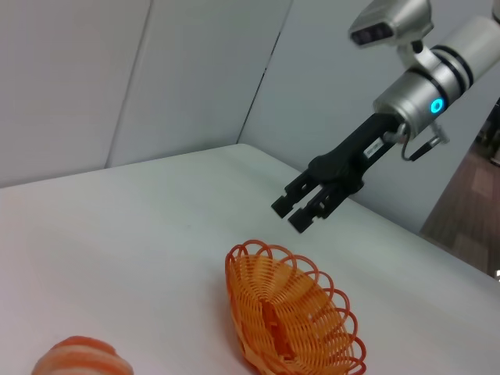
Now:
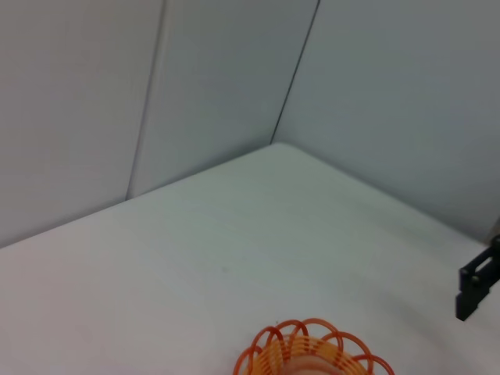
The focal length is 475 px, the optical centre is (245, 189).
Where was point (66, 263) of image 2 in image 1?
[52, 206]
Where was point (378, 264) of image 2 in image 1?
[320, 240]
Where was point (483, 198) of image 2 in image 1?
[416, 199]
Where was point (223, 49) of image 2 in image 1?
[199, 48]
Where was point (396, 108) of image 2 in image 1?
[345, 118]
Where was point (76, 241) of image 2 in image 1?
[61, 192]
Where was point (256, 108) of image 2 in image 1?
[224, 107]
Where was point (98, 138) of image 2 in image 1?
[86, 106]
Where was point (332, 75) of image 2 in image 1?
[292, 86]
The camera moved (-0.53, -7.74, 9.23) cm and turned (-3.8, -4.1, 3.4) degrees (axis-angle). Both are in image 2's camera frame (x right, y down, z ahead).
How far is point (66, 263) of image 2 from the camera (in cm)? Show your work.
Match in image 1: (52, 206)
Lens distortion: small
Without the rotation = (52, 206) rotated by (3.8, 4.1, -3.4) degrees = (91, 185)
Shift in y = 185 - 263 = -78 px
Pixels from centre = 185 - 189 = -4 px
Depth = (focal length * move down - pixels from centre * move ahead) / shift = (475 * (-7.74) - (-4) * 9.23) / (-78) = (-3676.5 - (-36.92)) / (-78) = -3639.58 / (-78) = 46.7 cm
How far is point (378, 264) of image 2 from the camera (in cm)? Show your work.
Match in image 1: (320, 240)
Lens distortion: small
Without the rotation = (320, 240) rotated by (3.8, 4.1, -3.4) degrees = (357, 203)
Shift in y = 203 - 264 = -61 px
Pixels from centre = 203 - 189 = 14 px
Depth = (focal length * move down - pixels from centre * move ahead) / shift = (475 * (-7.74) - 14 * 9.23) / (-61) = (-3676.5 - 129.22) / (-61) = -3805.72 / (-61) = 62.4 cm
